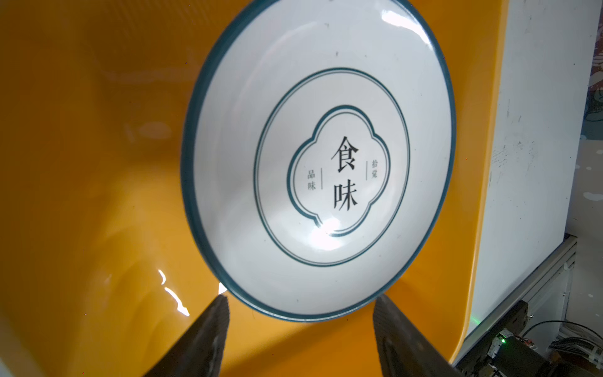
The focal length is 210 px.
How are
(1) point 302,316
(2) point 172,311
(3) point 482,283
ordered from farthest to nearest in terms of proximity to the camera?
(3) point 482,283 > (2) point 172,311 > (1) point 302,316

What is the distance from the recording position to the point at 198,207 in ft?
0.302

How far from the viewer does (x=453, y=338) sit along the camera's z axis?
195mm

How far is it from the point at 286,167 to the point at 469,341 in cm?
48.1

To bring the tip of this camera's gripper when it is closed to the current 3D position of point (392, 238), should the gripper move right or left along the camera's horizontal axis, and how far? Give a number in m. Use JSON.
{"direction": "right", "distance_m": 0.071}

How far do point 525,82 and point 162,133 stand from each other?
0.411m

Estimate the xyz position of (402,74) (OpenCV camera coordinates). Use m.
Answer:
(0.064, -0.064, 0.132)

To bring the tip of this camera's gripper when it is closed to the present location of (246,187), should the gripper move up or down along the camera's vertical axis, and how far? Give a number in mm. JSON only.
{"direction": "up", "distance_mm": 49}

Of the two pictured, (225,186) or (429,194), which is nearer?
(225,186)

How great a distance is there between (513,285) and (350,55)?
1.720ft

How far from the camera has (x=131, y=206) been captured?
0.129 meters

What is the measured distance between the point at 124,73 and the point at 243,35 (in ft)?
0.254

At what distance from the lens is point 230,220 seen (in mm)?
103

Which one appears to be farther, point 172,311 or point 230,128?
point 172,311

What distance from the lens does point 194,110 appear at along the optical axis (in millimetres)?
86

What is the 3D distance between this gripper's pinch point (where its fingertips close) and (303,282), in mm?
36

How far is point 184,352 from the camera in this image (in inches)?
2.54

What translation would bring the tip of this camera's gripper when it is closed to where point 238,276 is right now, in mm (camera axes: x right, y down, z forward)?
(-31, -7, 11)

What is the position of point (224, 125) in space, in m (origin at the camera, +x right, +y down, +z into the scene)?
(-0.034, -0.024, 0.093)

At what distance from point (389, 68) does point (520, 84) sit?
10.67 inches

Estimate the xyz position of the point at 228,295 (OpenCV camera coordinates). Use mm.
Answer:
(-57, 83, 170)

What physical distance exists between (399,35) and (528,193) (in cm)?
38.9

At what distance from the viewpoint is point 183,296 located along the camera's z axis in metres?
0.155

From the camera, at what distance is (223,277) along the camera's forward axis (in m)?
0.102

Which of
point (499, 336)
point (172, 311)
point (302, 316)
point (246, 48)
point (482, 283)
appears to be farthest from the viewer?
point (499, 336)

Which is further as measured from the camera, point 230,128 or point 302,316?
point 302,316

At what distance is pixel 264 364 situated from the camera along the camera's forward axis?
197 mm
